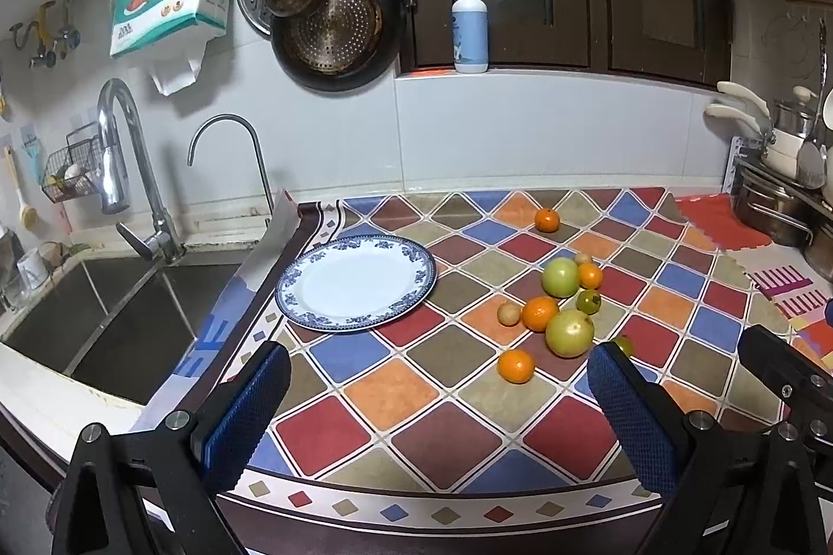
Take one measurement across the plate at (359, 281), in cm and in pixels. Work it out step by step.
Real span ≈ 21.8 cm
Opposite edges: (275, 296), (436, 269)
Apparent span = √((436 - 275)² + (296 - 269)²) = 163 px
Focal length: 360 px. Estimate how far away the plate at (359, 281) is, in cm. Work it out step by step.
Distance = focal length · real span / apparent span = 360 · 21.8 / 163 = 48.1 cm
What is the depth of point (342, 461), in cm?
24.9
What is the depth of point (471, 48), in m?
0.543
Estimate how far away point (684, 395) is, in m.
0.269
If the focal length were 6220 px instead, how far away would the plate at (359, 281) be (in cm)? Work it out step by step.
Distance = focal length · real span / apparent span = 6220 · 21.8 / 163 = 831.9 cm
